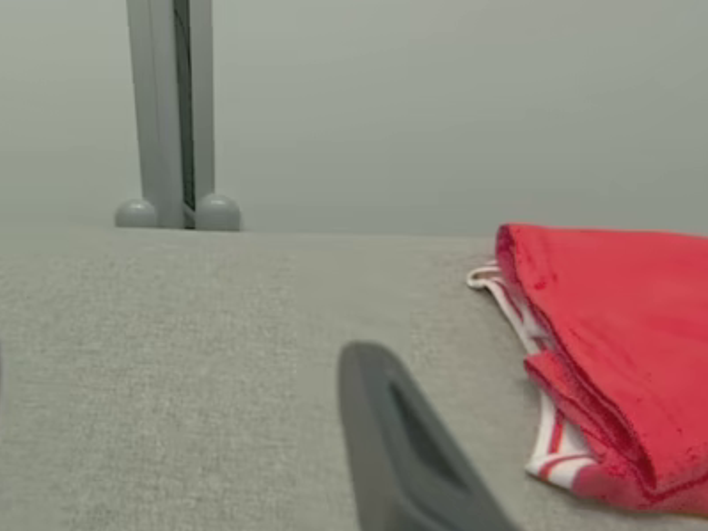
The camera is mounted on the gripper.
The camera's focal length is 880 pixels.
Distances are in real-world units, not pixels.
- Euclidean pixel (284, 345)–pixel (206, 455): 3.0 inches
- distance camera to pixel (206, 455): 11.4 inches
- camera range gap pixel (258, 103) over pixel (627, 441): 17.0 inches
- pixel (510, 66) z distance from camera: 28.0 inches
